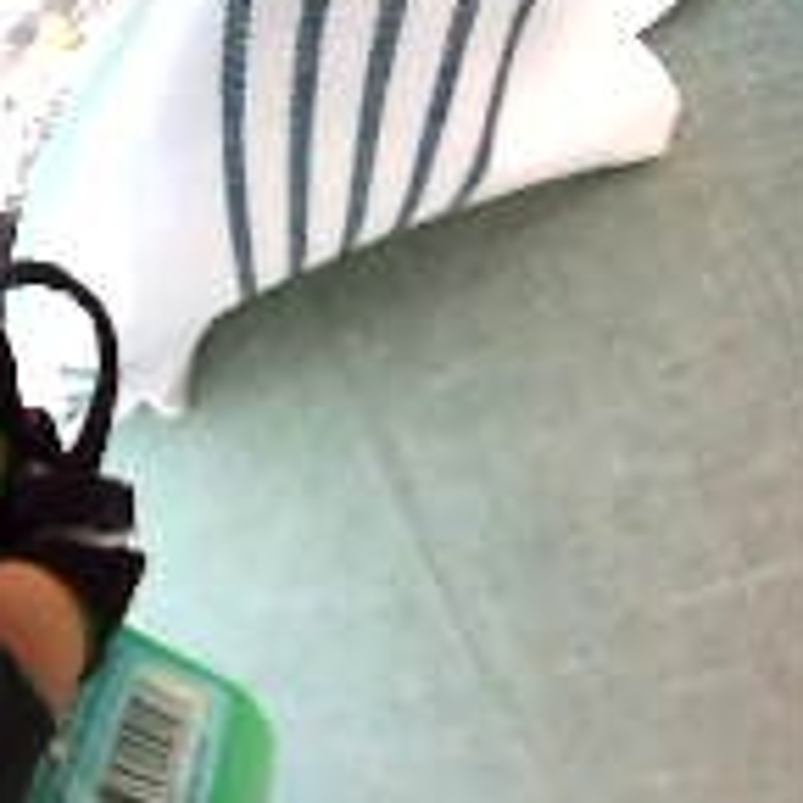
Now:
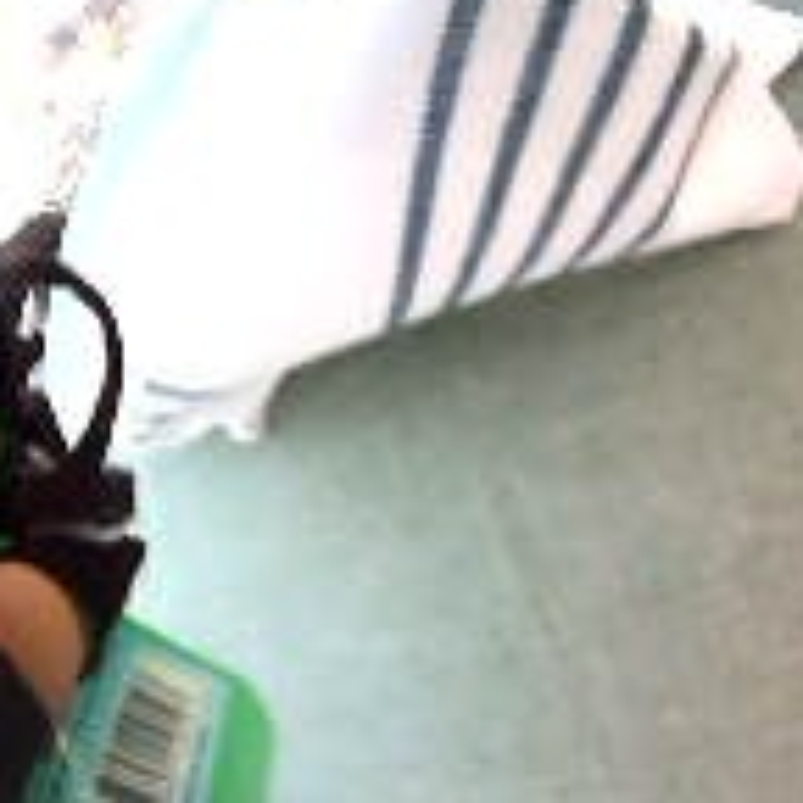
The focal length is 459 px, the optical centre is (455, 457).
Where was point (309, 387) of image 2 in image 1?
[219, 358]
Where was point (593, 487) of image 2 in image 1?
[468, 435]
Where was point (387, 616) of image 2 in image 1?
[298, 572]
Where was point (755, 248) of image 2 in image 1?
[622, 185]
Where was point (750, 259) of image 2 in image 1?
[616, 196]
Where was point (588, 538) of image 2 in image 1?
[467, 485]
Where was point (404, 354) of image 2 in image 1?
[301, 318]
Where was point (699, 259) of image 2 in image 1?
[565, 200]
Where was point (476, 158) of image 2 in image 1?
[273, 132]
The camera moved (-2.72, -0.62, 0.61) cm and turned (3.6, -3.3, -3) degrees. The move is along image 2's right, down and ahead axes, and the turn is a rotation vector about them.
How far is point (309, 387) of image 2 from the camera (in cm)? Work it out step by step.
Match in image 1: (219, 358)
Lens distortion: too large to triangulate
Depth ≈ 16.9 cm
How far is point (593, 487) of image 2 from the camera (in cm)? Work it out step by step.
Match in image 1: (468, 435)
Lens distortion: small
With the camera's turn undone = (468, 435) rotated by (-3.6, 3.3, 3) degrees = (495, 465)
Parallax in x = 495 − 593 = -98 px
Pixels from centre = 495 − 455 = 40 px
Depth = (focal length × move right − pixels from centre × move ahead) / parallax = (459 × (-2.72) − 40 × 0.61) / (-98) = (-1248.48 − 24.4) / (-98) = -1272.88 / (-98) = 13.0 cm
